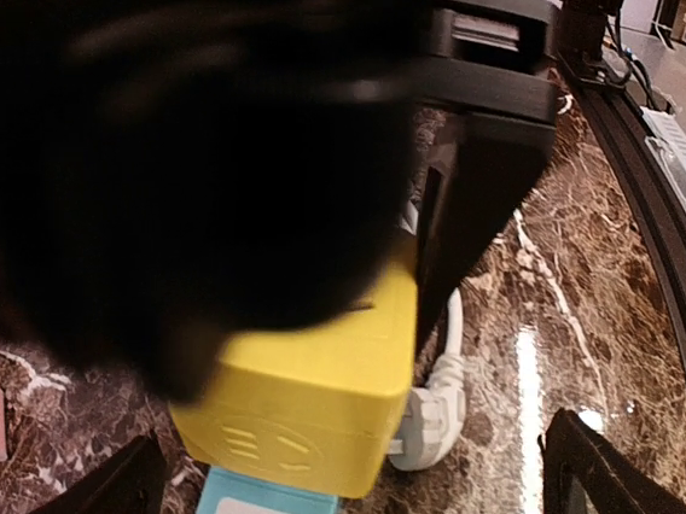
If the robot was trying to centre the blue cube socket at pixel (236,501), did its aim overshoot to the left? no
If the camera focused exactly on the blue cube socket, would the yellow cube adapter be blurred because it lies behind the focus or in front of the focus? in front of the focus
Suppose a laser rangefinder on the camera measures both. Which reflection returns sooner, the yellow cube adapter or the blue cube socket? the yellow cube adapter
